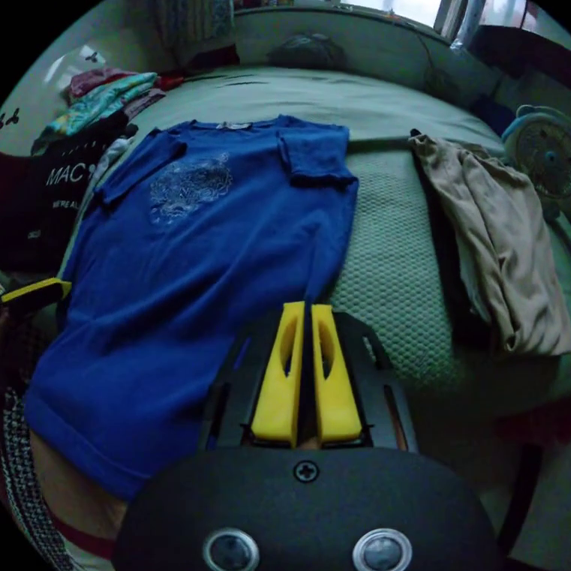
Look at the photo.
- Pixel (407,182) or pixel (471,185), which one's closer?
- I'd say pixel (471,185).
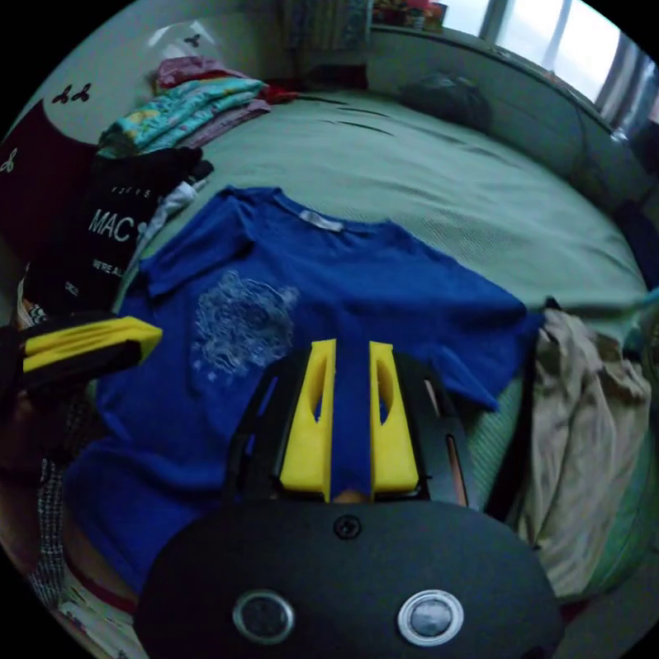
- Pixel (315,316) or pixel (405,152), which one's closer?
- I'd say pixel (315,316).
